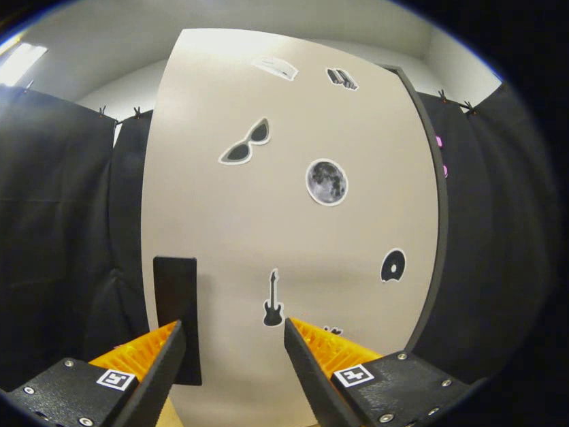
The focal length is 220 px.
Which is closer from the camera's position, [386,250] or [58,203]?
[386,250]

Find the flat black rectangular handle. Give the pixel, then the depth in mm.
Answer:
(176, 297), 134 mm

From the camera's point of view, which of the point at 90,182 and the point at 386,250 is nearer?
the point at 386,250

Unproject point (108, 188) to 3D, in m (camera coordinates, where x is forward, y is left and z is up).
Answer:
(0.864, 0.867, 0.171)

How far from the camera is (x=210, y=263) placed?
0.166m

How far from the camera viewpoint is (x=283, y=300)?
0.594ft

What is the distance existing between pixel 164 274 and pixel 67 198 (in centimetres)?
100.2

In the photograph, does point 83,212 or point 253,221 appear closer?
point 253,221

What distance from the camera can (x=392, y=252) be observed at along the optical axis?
22.0 centimetres

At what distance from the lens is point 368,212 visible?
0.695ft

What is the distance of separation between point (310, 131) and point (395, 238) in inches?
6.00

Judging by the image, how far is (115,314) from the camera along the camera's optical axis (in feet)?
2.260

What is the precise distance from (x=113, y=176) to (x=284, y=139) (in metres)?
1.098

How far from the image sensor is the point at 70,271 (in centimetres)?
59.4

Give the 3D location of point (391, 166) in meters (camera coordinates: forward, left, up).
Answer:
(0.226, -0.122, 0.061)

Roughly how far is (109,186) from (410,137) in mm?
1203

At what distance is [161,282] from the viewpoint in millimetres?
132

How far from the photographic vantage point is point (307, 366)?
90 mm
